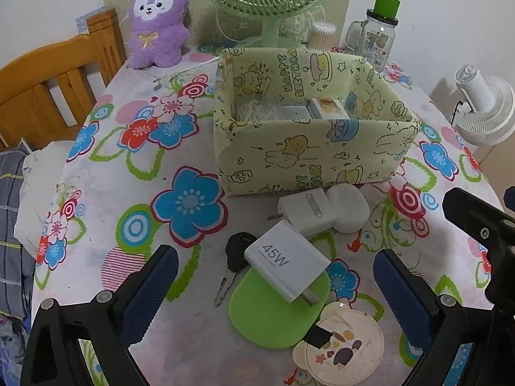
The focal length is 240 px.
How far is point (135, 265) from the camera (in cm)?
19.4
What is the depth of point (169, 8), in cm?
34.2
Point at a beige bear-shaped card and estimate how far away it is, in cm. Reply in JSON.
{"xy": [342, 343], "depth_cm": 16.1}
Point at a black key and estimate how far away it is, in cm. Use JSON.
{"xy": [237, 251], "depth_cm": 21.2}
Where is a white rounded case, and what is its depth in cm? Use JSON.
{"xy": [350, 209], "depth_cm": 23.3}
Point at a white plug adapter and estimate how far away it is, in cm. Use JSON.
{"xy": [308, 211], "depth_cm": 22.2}
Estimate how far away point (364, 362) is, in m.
0.149
